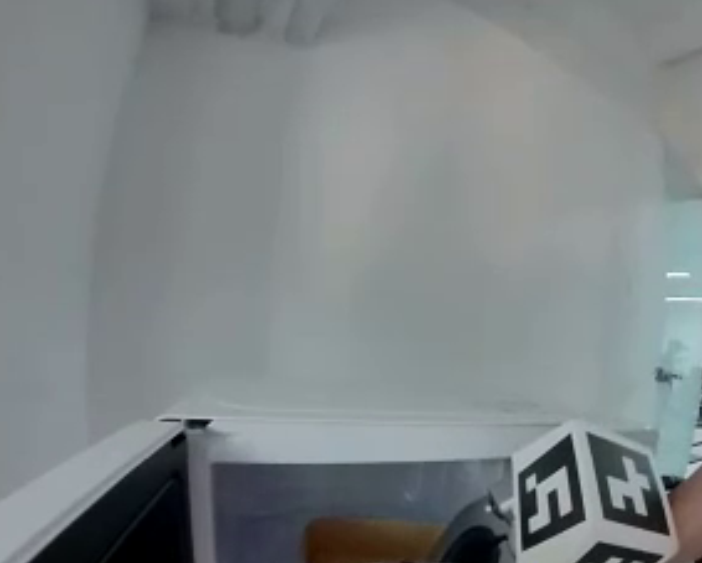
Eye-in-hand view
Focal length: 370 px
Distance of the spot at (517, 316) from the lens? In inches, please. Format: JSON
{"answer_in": 52.8}

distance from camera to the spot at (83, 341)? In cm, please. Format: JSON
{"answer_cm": 96.5}

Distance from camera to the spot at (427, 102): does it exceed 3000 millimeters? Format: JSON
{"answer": false}

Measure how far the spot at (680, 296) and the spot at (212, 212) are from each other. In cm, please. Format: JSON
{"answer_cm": 237.5}

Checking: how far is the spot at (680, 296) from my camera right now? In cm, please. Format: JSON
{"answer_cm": 170.4}

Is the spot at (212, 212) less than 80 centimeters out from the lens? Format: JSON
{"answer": false}

